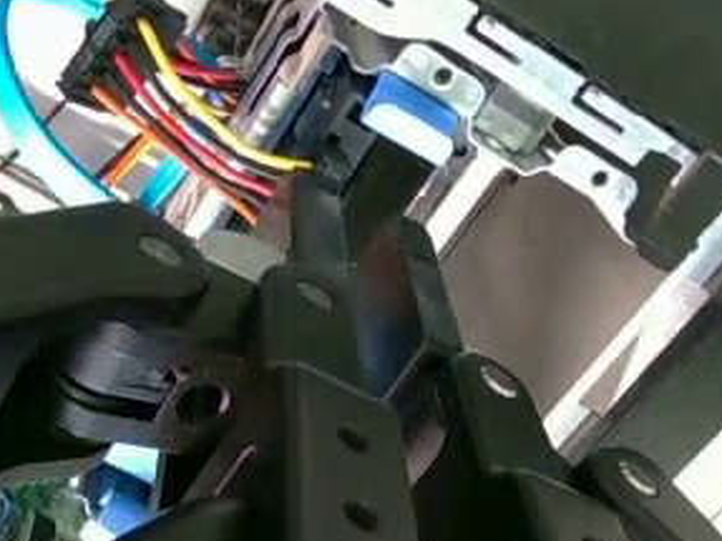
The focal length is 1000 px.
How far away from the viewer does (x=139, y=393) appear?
0.356ft

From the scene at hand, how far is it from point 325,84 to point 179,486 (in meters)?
0.097

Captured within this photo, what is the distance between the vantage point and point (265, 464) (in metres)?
0.089

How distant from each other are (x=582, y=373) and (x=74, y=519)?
25.6 cm

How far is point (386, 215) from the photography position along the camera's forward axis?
19.5 centimetres

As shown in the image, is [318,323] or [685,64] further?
[685,64]

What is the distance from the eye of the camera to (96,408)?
10.6 cm

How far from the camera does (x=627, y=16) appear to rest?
16.0cm

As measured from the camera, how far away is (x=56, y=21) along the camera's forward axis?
32.0 centimetres

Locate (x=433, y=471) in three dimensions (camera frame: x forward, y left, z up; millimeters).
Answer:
(119, -9, -24)

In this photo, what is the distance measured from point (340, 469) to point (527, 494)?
24 millimetres

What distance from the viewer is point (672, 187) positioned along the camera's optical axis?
7.10 inches

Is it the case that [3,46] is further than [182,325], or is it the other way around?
[3,46]

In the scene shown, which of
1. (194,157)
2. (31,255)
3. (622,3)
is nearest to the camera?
(31,255)

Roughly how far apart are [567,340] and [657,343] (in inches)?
1.29

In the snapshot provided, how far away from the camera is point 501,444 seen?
11.5cm

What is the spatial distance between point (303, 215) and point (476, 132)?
53mm

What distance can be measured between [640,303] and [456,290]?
142 mm

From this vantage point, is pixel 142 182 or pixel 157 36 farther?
pixel 142 182

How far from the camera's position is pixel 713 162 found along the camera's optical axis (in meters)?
0.178

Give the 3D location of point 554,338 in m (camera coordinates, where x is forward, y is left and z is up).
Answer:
(0.233, -0.044, -0.016)

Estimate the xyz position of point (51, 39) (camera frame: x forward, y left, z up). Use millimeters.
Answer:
(322, 102, 76)

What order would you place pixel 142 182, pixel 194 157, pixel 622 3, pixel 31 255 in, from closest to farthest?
pixel 31 255
pixel 622 3
pixel 194 157
pixel 142 182
